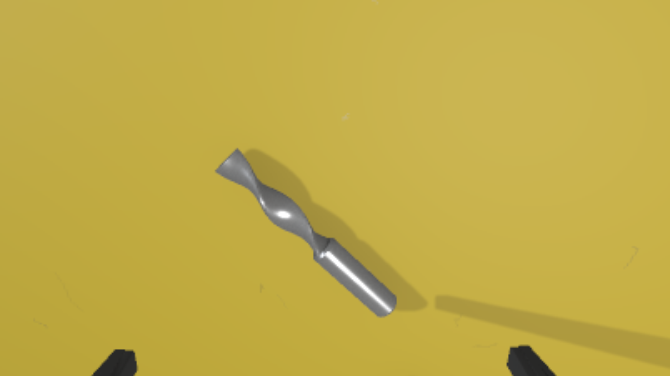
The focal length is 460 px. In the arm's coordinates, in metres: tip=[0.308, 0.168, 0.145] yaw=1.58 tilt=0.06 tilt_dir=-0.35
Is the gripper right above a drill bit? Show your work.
Drill bit: pixel (320, 243)
Spot straight below the gripper: (326, 256)
Error right in the picture ≈ -0.002 m
Error up in the picture ≈ 0.003 m
Picture right, in the arm's axes = (cos(yaw), sin(yaw)) = (cos(1.58), sin(1.58)) = (-0.009, 1.000)
Picture up, in the arm's axes = (-sin(yaw), cos(yaw)) = (-1.000, -0.009)
Move = error right × picture right + error up × picture up = -0.002 × (-0.009, 1.000) + 0.003 × (-1.000, -0.009) = (-0.003, -0.002) m
Target = tip + move = (0.308, 0.168) + (-0.003, -0.002) = (0.305, 0.166) m
Length of the move = √((-0.003)² + (-0.002)²) = 0.004 m
Lined up (within 0.02 m)? 0.004 < 0.02, so yes
